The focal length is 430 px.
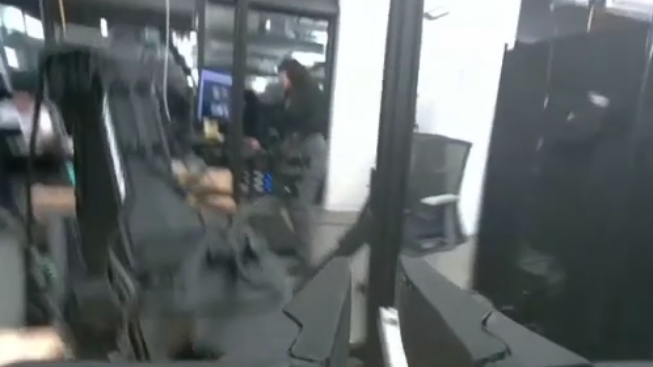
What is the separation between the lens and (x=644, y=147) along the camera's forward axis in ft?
6.002

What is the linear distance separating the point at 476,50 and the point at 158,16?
2.769 meters

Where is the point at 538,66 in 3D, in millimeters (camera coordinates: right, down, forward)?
(1281, -708, 2558)

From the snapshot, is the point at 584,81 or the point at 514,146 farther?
the point at 514,146

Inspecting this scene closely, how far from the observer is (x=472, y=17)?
3.175 meters

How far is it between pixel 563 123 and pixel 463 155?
735mm

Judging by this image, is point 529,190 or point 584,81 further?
point 529,190

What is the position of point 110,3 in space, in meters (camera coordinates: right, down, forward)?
(-1.896, -1.582, 3.835)

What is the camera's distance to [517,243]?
275.5 cm

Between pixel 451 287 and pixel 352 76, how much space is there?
3374 mm

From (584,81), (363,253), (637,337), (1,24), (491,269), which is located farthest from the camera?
(1,24)

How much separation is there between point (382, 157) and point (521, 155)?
2465 mm

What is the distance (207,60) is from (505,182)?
8.586ft

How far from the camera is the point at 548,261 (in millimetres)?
2454

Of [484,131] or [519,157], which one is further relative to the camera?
[484,131]

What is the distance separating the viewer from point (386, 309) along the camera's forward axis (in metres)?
0.581

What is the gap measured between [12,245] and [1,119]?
1116 mm

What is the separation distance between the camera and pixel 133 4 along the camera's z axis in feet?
12.668

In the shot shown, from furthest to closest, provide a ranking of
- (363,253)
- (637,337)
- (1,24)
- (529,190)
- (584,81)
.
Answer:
(1,24)
(529,190)
(584,81)
(637,337)
(363,253)

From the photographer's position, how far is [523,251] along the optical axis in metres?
2.691

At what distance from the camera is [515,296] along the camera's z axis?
2.758m

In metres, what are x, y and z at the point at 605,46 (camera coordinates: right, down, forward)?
(1.368, -0.672, 2.066)

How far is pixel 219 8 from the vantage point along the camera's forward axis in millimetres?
3664
